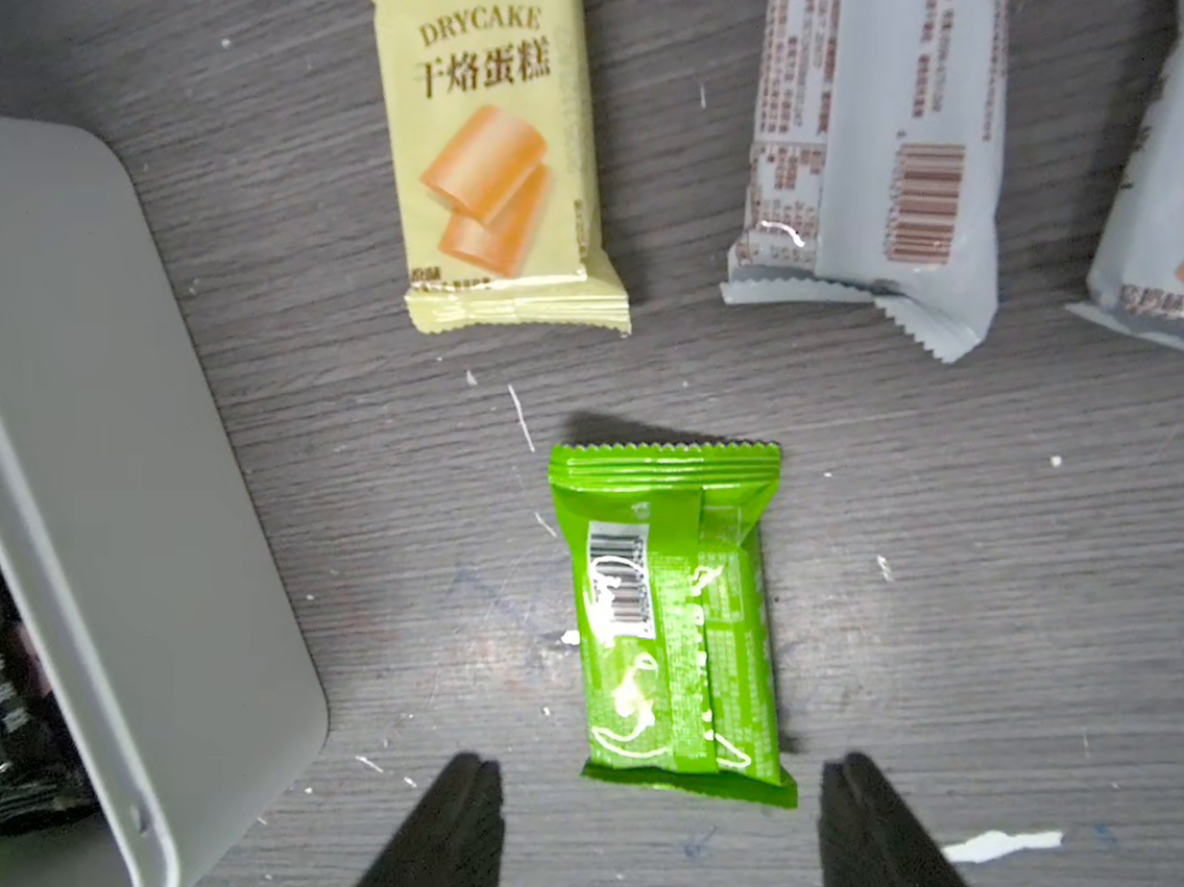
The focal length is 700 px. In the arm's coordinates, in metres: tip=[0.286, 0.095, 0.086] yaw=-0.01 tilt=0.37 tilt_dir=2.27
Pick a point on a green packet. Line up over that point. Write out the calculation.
Green packet: at (657, 509)
Where the gripper would land: (760, 569)
Offset right in the image ≈ -0.025 m
Offset up in the image ≈ 0.011 m
Image right, in the arm's axes = (cos(yaw), sin(yaw)) = (cos(-0.01), sin(-0.01)) = (1.000, -0.010)
Image up, in the arm's axes = (-sin(yaw), cos(yaw)) = (0.010, 1.000)
Move = offset right × image right + offset up × image up = -0.025 × (1.000, -0.010) + 0.011 × (0.010, 1.000) = (-0.025, 0.011) m
New position = tip + move = (0.286, 0.095) + (-0.025, 0.011) = (0.261, 0.106) m
Distance to move = √((-0.025)² + 0.011²) = 0.027 m
Already lined up (within 0.02 m)? 0.027 ≥ 0.02, so no
